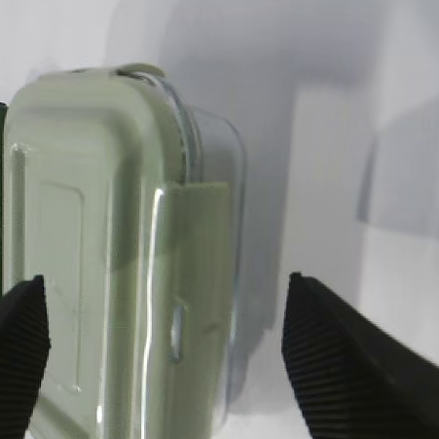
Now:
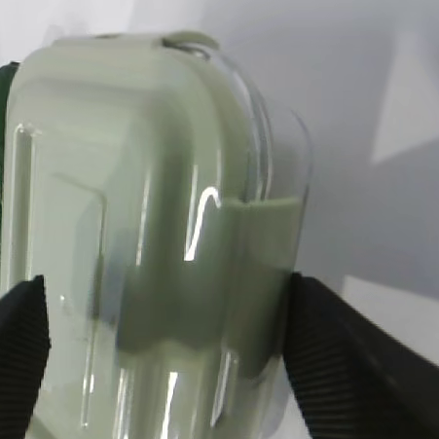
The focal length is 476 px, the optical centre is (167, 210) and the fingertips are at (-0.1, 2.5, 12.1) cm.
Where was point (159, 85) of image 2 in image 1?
[114, 104]
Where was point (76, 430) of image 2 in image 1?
[70, 392]
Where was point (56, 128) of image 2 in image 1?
[44, 144]
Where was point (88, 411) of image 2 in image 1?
[79, 373]
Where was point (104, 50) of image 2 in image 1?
[76, 81]
